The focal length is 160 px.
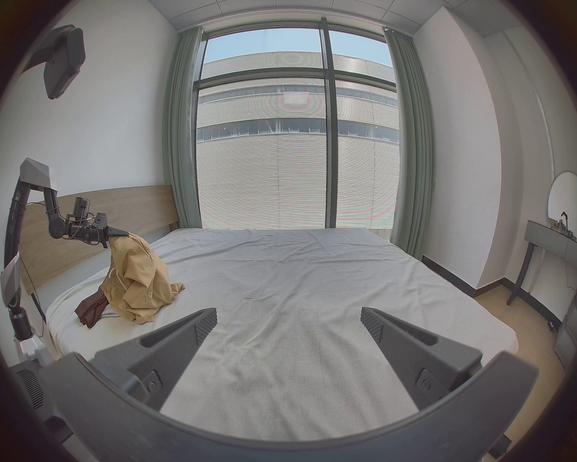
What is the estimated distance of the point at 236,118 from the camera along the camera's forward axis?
52.62 inches

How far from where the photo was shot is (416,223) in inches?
51.40

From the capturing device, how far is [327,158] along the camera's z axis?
140.5cm

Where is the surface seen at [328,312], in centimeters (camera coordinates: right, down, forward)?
(12.9, 25.6, 45.4)

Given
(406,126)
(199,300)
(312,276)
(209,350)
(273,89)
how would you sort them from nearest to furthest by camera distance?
(209,350)
(199,300)
(312,276)
(406,126)
(273,89)

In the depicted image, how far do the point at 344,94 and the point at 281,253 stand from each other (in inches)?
64.87

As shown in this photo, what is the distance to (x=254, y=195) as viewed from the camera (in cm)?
153.2

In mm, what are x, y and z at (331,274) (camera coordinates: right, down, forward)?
(194, 194, 678)

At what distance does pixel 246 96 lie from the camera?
127.7cm

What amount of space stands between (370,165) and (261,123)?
1.166m

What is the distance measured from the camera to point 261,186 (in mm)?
1513

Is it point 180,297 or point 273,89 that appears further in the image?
point 273,89

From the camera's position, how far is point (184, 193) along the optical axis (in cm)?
135.2

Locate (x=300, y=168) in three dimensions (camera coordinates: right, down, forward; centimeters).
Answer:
(11.8, -61.8, 147.6)

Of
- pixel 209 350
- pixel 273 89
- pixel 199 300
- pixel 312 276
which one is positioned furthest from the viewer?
pixel 273 89

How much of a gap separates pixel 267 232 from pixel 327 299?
0.918 metres

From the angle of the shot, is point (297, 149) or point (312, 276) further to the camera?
point (297, 149)

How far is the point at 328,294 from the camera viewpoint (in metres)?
0.540

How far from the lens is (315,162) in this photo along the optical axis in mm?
1462

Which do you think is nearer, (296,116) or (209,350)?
(209,350)

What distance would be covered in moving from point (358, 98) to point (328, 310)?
1862 millimetres

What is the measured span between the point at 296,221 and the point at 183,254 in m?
1.076

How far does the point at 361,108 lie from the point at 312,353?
6.265 ft
